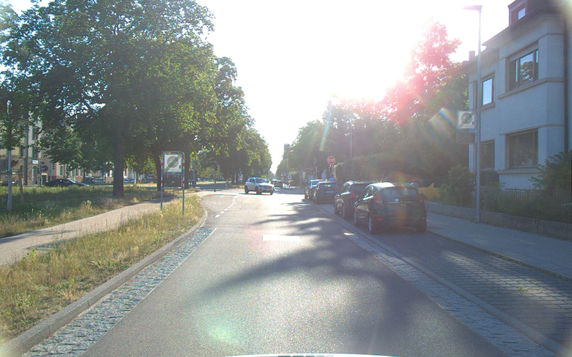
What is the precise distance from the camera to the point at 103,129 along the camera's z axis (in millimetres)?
24622

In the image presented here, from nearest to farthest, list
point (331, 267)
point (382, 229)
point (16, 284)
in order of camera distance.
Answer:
point (16, 284)
point (331, 267)
point (382, 229)

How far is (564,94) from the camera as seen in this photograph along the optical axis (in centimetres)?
1667

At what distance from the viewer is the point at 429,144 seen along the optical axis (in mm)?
29162

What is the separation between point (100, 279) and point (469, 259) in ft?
22.7

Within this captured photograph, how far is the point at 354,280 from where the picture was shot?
7.60 m

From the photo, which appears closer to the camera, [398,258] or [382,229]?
[398,258]

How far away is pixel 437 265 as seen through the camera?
9.06 meters

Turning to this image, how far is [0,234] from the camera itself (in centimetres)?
1099

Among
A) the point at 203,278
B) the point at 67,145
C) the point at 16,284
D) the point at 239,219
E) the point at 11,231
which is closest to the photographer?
the point at 16,284

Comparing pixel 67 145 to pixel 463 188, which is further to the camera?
pixel 67 145

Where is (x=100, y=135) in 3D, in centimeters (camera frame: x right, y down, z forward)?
(-943, -191, 2384)

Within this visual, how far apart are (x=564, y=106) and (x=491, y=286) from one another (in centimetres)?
1209

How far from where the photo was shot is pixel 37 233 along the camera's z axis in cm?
1216

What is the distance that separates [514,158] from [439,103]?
9392 mm

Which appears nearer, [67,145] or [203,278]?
[203,278]

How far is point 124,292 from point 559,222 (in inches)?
419

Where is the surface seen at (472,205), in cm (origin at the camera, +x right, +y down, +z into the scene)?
(716, 112, 1895)

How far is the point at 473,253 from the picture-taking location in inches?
407

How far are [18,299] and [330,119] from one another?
45517 mm

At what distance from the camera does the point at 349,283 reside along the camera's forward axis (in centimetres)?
742

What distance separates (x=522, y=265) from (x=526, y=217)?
213 inches

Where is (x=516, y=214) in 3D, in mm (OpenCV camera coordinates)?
(7011, 1156, 14952)
